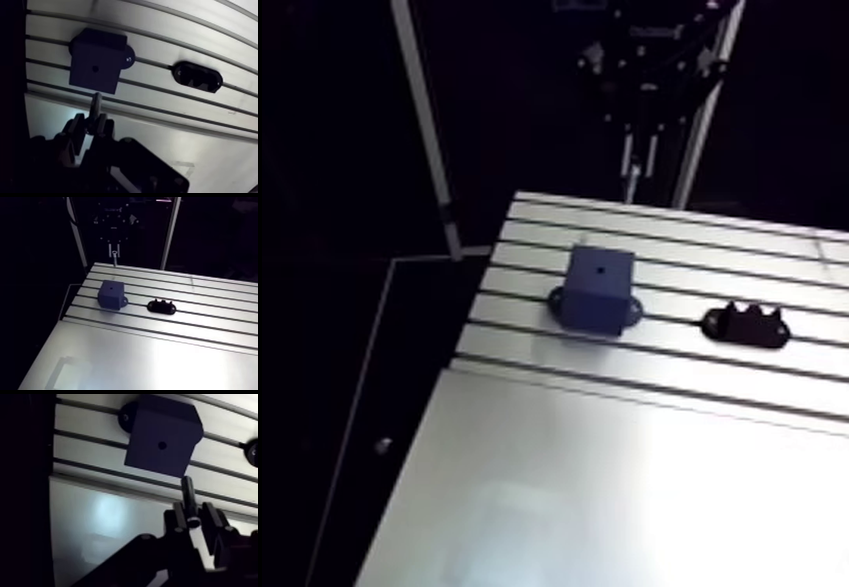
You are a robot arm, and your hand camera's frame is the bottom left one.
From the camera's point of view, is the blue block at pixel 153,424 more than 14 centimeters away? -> Yes
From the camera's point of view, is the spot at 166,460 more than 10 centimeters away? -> Yes
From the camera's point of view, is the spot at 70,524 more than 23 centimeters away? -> Yes
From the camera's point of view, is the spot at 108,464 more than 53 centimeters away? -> No
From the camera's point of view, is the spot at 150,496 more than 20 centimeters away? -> Yes
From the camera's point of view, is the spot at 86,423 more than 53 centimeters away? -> No
